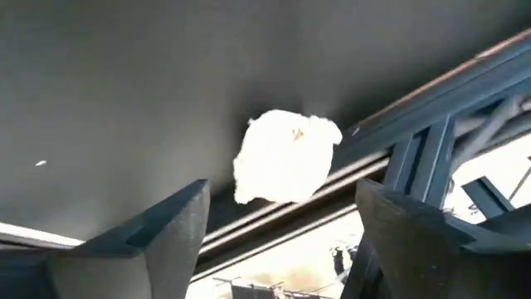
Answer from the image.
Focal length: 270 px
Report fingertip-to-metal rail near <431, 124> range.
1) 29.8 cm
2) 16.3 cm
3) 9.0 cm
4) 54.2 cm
3) 9.0 cm
